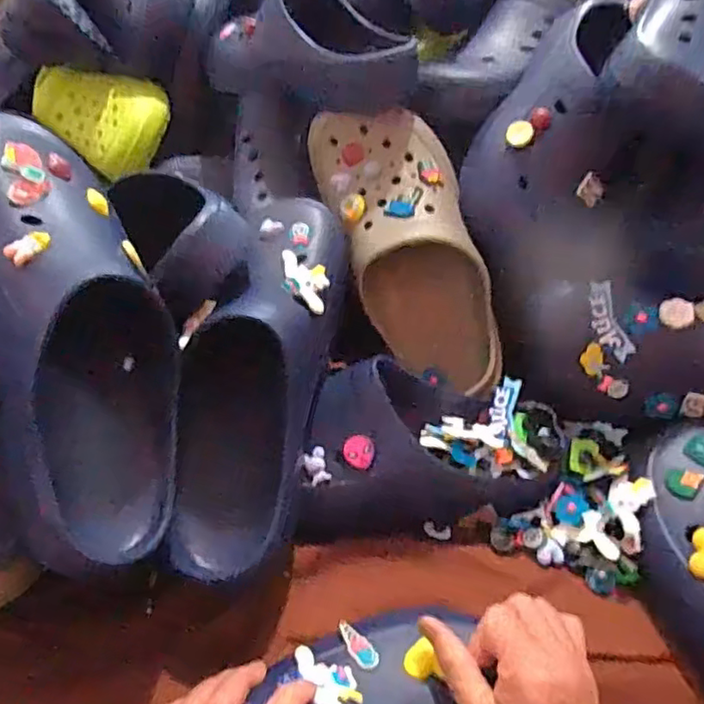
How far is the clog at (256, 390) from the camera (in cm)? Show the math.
Edges: (298, 197), (205, 583)
Physical span ≈ 30.7 cm
Span in pixels = √((298 - 205)² + (583 - 197)²) = 397 px
Focal length ≈ 620 px
Depth = focal length × physical span / span in pixels = 620 × 30.7 / 397 = 47.9 cm
